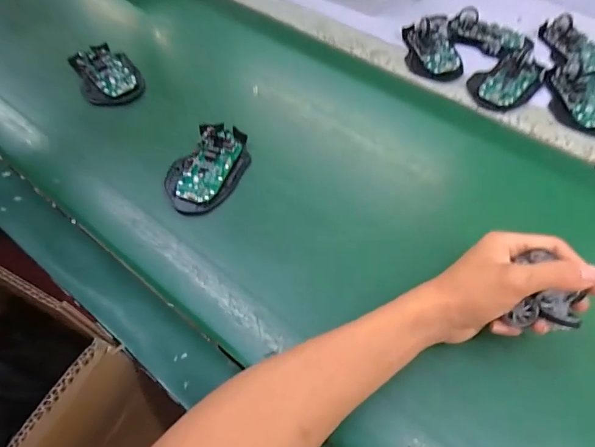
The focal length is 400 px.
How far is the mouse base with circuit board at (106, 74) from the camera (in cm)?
52.7
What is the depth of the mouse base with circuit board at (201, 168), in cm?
43.7
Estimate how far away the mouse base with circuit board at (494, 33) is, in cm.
55.6
